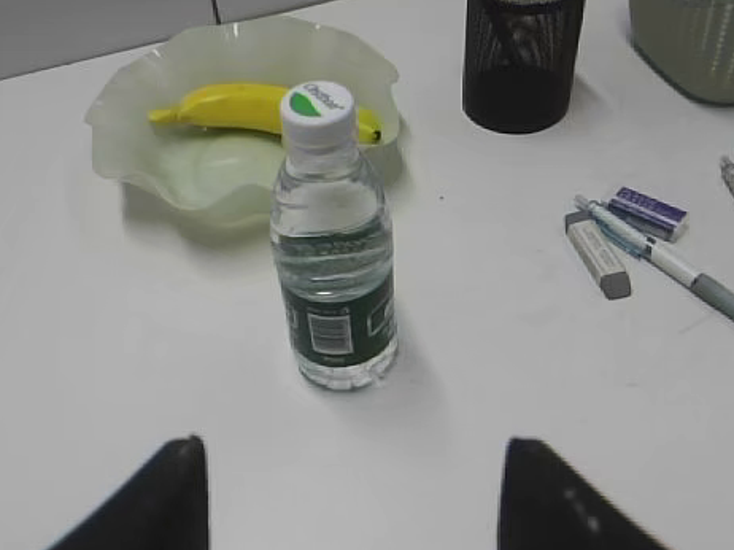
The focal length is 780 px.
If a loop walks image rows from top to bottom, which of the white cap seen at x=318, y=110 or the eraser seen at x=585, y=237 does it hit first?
the white cap

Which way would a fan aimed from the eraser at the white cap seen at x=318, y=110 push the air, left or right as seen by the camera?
left

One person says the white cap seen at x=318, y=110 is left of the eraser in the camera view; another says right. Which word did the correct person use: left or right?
left

